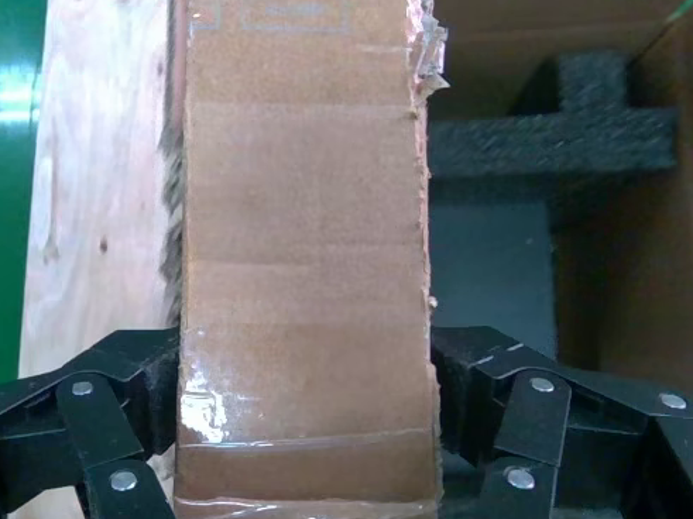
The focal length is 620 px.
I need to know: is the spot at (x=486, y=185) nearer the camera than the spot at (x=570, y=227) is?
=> yes
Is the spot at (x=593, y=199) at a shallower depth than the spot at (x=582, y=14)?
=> no
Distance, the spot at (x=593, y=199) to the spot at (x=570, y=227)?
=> The direct distance between the spot at (x=593, y=199) and the spot at (x=570, y=227) works out to 2.8 inches.
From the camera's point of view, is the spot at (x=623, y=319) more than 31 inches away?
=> no
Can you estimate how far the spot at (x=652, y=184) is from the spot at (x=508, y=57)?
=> The vector from the spot at (x=508, y=57) to the spot at (x=652, y=184) has a length of 5.1 inches.
